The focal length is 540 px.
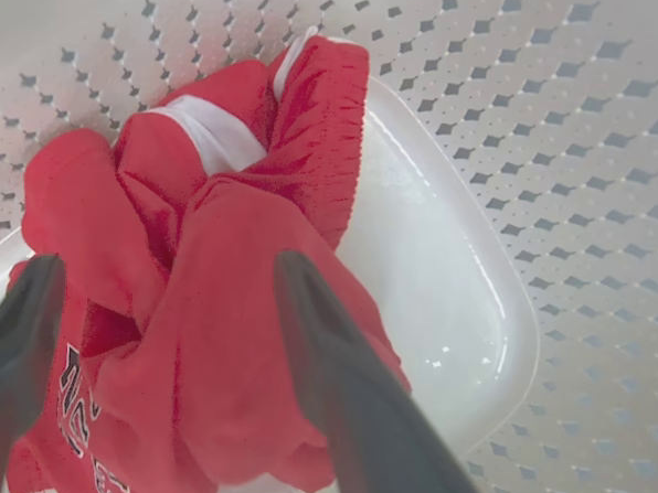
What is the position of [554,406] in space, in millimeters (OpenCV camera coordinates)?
(88, 64, 249)

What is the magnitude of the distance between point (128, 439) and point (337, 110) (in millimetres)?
126

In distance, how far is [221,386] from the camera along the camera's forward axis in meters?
0.133

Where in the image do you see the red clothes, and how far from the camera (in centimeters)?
(187, 317), 13.7 centimeters

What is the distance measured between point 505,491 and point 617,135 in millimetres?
140

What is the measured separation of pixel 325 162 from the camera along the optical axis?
194 millimetres

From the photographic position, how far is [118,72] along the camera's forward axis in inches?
6.00

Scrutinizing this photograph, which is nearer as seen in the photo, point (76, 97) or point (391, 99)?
point (76, 97)

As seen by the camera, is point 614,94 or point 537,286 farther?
point 537,286

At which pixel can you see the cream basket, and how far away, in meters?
[474, 20], 0.193 meters

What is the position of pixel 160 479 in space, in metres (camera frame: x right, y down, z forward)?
(-0.043, 0.061, 0.136)

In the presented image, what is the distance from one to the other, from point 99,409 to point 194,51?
11.3cm

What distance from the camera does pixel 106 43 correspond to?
0.454 feet

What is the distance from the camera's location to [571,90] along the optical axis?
191mm

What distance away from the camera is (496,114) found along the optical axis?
0.221 meters

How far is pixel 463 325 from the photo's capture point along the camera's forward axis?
0.871 feet

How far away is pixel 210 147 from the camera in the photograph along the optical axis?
7.11 inches

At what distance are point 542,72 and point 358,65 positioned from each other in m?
0.057

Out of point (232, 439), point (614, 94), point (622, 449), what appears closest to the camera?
point (232, 439)
